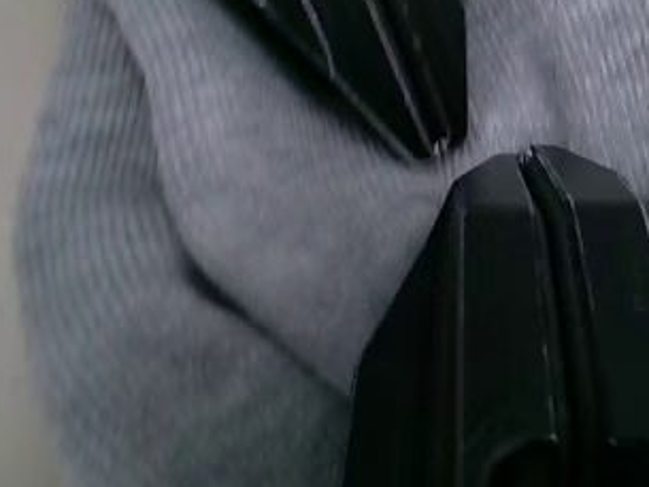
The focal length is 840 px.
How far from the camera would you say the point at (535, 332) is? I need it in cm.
approximately 6.1 cm

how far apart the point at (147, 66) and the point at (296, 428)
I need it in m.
approximately 0.044 m

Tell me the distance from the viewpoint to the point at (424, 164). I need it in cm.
approximately 9.9 cm

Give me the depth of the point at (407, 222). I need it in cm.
approximately 9.3 cm

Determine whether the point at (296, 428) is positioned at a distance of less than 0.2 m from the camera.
yep

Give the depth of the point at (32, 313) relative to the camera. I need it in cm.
approximately 9.0 cm

